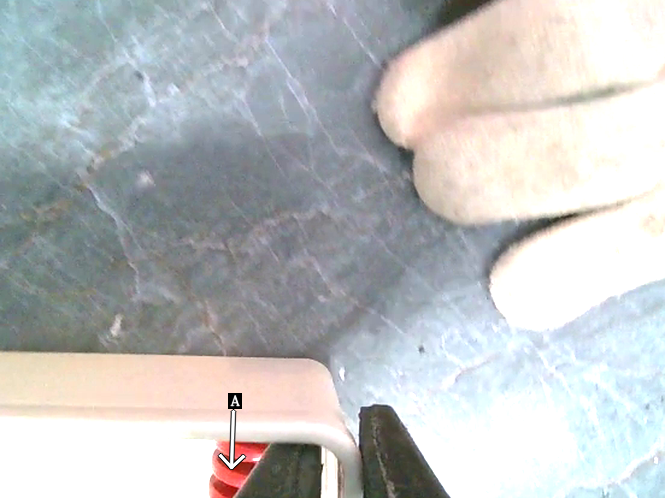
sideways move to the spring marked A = left 2.3 centimetres
